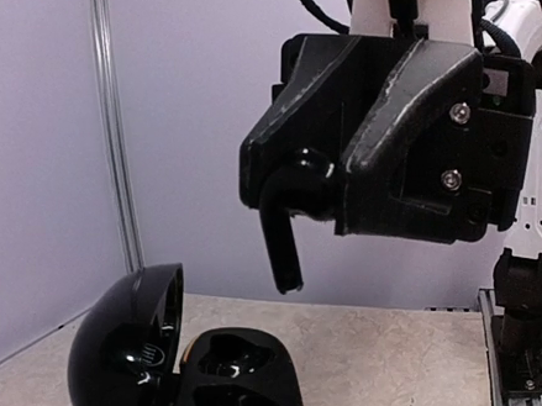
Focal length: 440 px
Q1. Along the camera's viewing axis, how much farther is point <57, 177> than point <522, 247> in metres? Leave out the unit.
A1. 0.306

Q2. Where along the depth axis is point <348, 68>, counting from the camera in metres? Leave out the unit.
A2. 0.132

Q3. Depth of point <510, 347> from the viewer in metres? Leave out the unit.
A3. 0.490

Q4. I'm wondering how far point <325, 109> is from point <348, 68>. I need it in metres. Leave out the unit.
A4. 0.024

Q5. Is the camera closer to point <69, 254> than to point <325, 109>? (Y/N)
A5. N

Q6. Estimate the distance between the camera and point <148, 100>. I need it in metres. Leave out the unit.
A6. 0.873

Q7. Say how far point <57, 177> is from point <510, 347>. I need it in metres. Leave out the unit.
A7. 0.811

